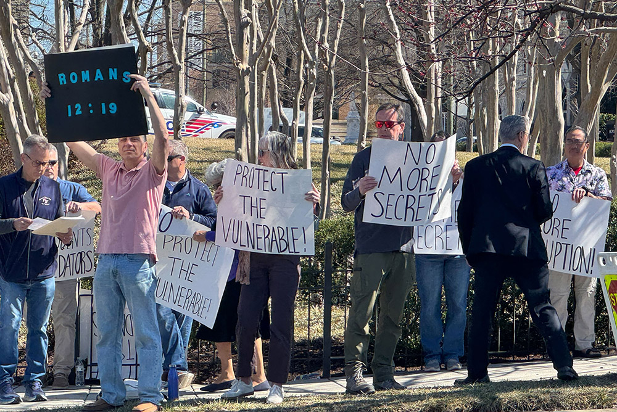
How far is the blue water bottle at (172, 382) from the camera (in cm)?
1136.4
